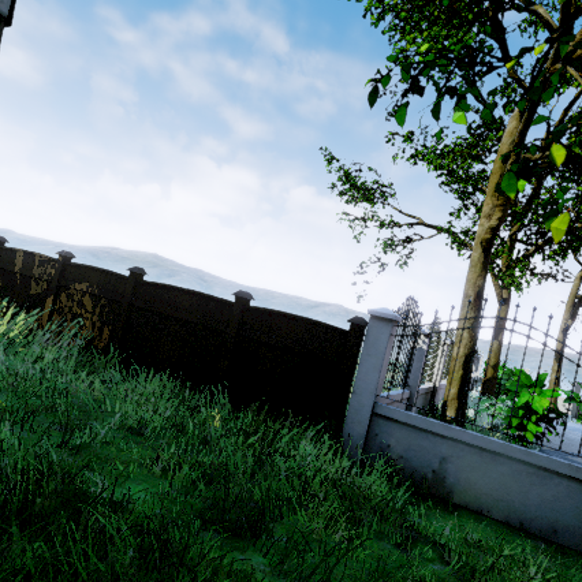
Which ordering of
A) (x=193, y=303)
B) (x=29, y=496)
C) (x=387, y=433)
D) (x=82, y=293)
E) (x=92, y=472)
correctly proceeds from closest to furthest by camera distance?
(x=29, y=496) → (x=92, y=472) → (x=387, y=433) → (x=193, y=303) → (x=82, y=293)

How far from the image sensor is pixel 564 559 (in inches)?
177

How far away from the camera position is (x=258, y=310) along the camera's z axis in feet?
24.4

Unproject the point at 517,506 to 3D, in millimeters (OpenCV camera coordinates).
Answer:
(2828, 2691, 5315)

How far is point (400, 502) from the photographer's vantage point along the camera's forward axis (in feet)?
16.2

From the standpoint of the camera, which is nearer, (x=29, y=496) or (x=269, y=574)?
(x=269, y=574)

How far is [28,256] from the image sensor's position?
10496 mm

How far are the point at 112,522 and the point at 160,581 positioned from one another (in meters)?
0.67

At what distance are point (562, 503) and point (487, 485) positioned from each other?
837 mm

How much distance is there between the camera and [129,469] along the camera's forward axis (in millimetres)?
4377

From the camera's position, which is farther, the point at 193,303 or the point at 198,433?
the point at 193,303

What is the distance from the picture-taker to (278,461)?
5.22 m

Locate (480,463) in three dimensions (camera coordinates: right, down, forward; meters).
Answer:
(2.47, 2.26, 5.57)

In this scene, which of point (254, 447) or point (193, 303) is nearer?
point (254, 447)

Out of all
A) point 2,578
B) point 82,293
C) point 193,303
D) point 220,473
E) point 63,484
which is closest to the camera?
point 2,578

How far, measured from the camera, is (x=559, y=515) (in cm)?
511

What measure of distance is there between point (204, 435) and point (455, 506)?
11.0 ft

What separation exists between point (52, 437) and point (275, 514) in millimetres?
2543

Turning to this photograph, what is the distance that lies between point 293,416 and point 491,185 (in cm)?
823

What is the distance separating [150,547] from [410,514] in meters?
3.08

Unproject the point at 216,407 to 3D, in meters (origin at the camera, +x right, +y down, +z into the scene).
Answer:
(-1.20, 1.91, 7.12)

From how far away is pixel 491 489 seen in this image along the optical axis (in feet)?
17.9

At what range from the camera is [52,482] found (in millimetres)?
3426
